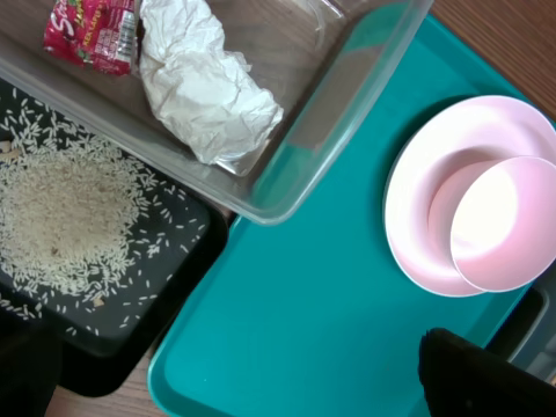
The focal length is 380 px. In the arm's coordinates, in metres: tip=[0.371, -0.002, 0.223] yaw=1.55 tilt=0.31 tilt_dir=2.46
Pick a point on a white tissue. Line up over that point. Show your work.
White tissue: pixel (211, 104)
Spot straight below the gripper: (189, 192)
Offset right in the image ≈ 0.014 m
Offset up in the image ≈ 0.067 m
Image right, in the arm's axes = (cos(yaw), sin(yaw)) = (cos(1.55), sin(1.55)) = (0.021, 1.000)
Image up, in the arm's axes = (-sin(yaw), cos(yaw)) = (-1.000, 0.021)
Move = offset right · image right + offset up · image up = 0.014 · (0.021, 1.000) + 0.067 · (-1.000, 0.021) = (-0.067, 0.015) m
Goal = tip + move = (0.371, -0.002) + (-0.067, 0.015) = (0.304, 0.013) m
Distance to move = √((-0.067)² + 0.015²) = 0.069 m
Lined up to begin with (within 0.02 m)? 0.069 ≥ 0.02, so no
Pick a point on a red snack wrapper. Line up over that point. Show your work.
Red snack wrapper: pixel (90, 30)
Spot straight below the gripper: (189, 192)
Offset right in the image ≈ -0.066 m
Offset up in the image ≈ 0.118 m
Image right, in the arm's axes = (cos(yaw), sin(yaw)) = (cos(1.55), sin(1.55)) = (0.021, 1.000)
Image up, in the arm's axes = (-sin(yaw), cos(yaw)) = (-1.000, 0.021)
Move = offset right · image right + offset up · image up = -0.066 · (0.021, 1.000) + 0.118 · (-1.000, 0.021) = (-0.119, -0.064) m
Goal = tip + move = (0.371, -0.002) + (-0.119, -0.064) = (0.252, -0.066) m
Distance to move = √((-0.119)² + (-0.064)²) = 0.135 m
Lined up to begin with (within 0.02 m)? 0.135 ≥ 0.02, so no
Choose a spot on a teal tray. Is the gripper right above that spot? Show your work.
Teal tray: pixel (306, 317)
Spot straight below the gripper: (189, 192)
Offset right in the image ≈ 0.110 m
Offset up in the image ≈ -0.125 m
Image right, in the arm's axes = (cos(yaw), sin(yaw)) = (cos(1.55), sin(1.55)) = (0.021, 1.000)
Image up, in the arm's axes = (-sin(yaw), cos(yaw)) = (-1.000, 0.021)
Move = offset right · image right + offset up · image up = 0.110 · (0.021, 1.000) + (-0.125) · (-1.000, 0.021) = (0.127, 0.107) m
Goal = tip + move = (0.371, -0.002) + (0.127, 0.107) = (0.498, 0.105) m
Distance to move = √(0.127² + 0.107²) = 0.166 m
Lined up (within 0.02 m)? 0.166 ≥ 0.02, so no
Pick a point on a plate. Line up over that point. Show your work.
Plate: pixel (489, 127)
Spot straight below the gripper: (189, 192)
Offset right in the image ≈ 0.270 m
Offset up in the image ≈ 0.057 m
Image right, in the arm's axes = (cos(yaw), sin(yaw)) = (cos(1.55), sin(1.55)) = (0.021, 1.000)
Image up, in the arm's axes = (-sin(yaw), cos(yaw)) = (-1.000, 0.021)
Move = offset right · image right + offset up · image up = 0.270 · (0.021, 1.000) + 0.057 · (-1.000, 0.021) = (-0.051, 0.271) m
Goal = tip + move = (0.371, -0.002) + (-0.051, 0.271) = (0.320, 0.269) m
Distance to move = √((-0.051)² + 0.271²) = 0.276 m
Lined up to begin with (within 0.02 m)? 0.276 ≥ 0.02, so no
